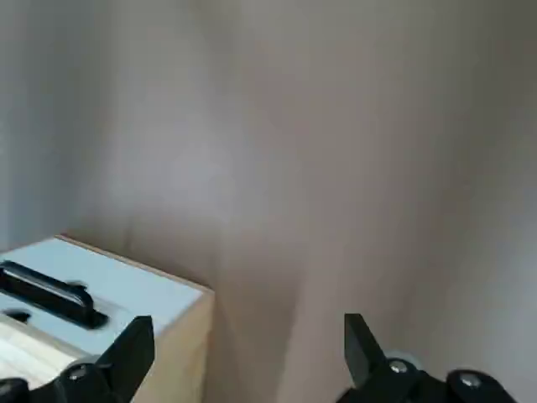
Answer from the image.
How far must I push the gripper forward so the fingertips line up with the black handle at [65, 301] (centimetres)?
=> Roughly 24.7 cm.
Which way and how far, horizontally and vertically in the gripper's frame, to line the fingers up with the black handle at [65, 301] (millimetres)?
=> Left 254 mm, down 102 mm.
